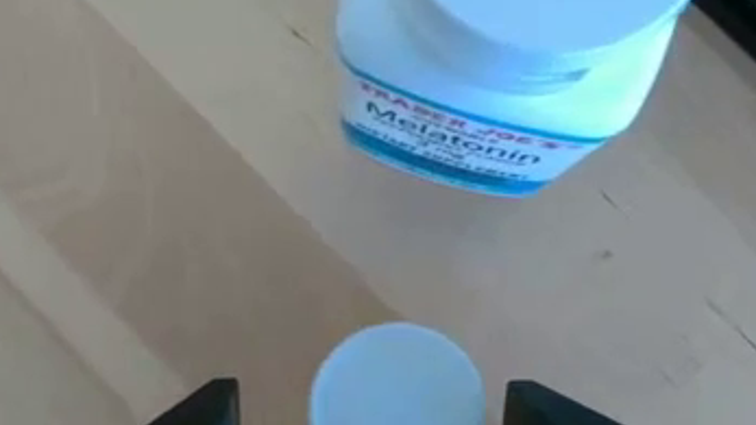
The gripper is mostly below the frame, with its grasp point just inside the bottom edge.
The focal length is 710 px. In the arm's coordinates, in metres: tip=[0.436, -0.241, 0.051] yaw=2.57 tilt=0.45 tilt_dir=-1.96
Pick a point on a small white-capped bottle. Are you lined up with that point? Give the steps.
Small white-capped bottle: at (395, 413)
Going straight down, the gripper lands at: (375, 412)
Gap right in the image ≈ 0.003 m
Gap up in the image ≈ 0.001 m
Image right, in the arm's axes = (cos(yaw), sin(yaw)) = (cos(2.57), sin(2.57)) = (-0.841, 0.541)
Image up, in the arm's axes = (-sin(yaw), cos(yaw)) = (-0.541, -0.841)
Move = gap right * image right + gap up * image up = 0.003 * (-0.841, 0.541) + 0.001 * (-0.541, -0.841) = (-0.003, 0.001) m
New position = tip + move = (0.436, -0.241) + (-0.003, 0.001) = (0.433, -0.240) m
Length of the move = sqrt((-0.003)^2 + 0.001^2) = 0.003 m
Lined up (within 0.02 m)? 0.003 < 0.02, so yes
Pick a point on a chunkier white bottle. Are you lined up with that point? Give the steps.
Chunkier white bottle: at (530, 27)
Going straight down, the gripper lands at: (375, 412)
Gap right in the image ≈ 0.018 m
Gap up in the image ≈ 0.046 m
Image right, in the arm's axes = (cos(yaw), sin(yaw)) = (cos(2.57), sin(2.57)) = (-0.841, 0.541)
Image up, in the arm's axes = (-sin(yaw), cos(yaw)) = (-0.541, -0.841)
Move = gap right * image right + gap up * image up = 0.018 * (-0.841, 0.541) + 0.046 * (-0.541, -0.841) = (-0.040, -0.029) m
New position = tip + move = (0.436, -0.241) + (-0.040, -0.029) = (0.396, -0.270) m
Length of the move = sqrt((-0.040)^2 + (-0.029)^2) = 0.049 m
Lined up (within 0.02 m)? 0.049 >= 0.02, so no
